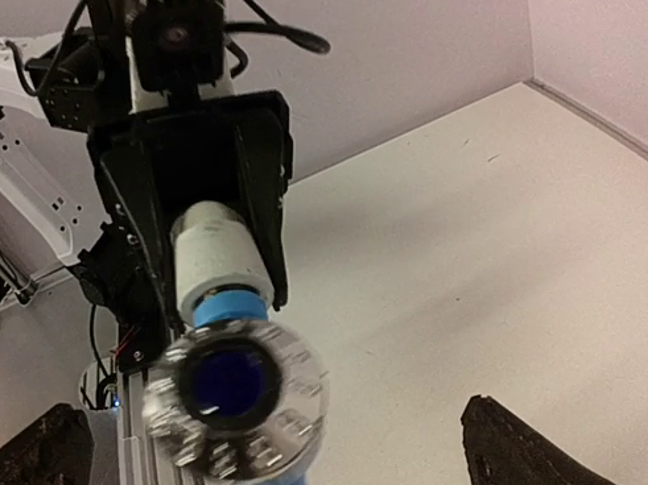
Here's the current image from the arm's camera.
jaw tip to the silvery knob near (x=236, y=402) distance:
1.8 centimetres
